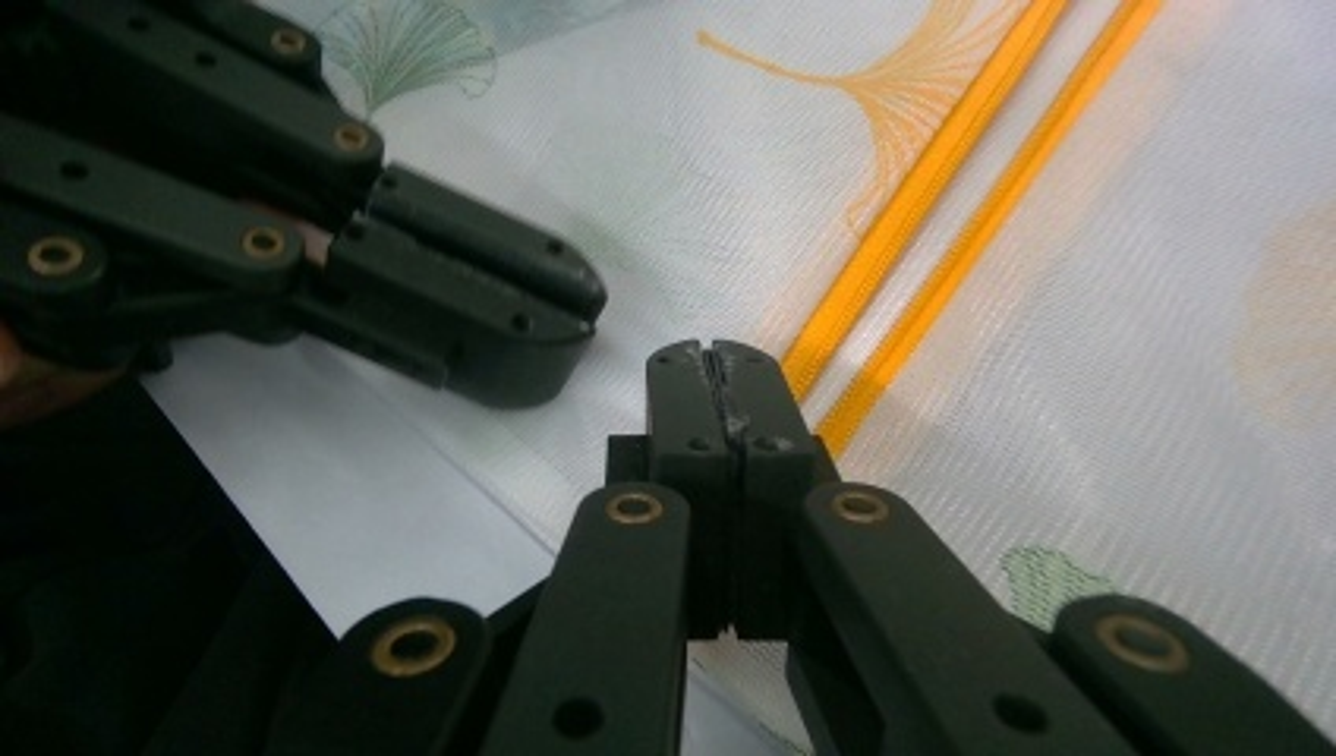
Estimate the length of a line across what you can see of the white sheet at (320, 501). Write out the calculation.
Actual span ≈ 3.6 cm
Opposite edges: (272, 551), (402, 418)
Span in pixels = √((402 − 272)² + (551 − 418)²) = 186 px
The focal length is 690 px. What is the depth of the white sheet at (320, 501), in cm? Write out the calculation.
Depth = focal length × actual span ÷ span in pixels = 690 × 3.6 ÷ 186 = 13.4 cm
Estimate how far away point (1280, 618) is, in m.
0.081
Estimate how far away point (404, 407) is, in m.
0.134
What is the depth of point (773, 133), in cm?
12.9
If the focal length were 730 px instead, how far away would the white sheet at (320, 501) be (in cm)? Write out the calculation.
Depth = focal length × actual span ÷ span in pixels = 730 × 3.6 ÷ 186 = 14.1 cm
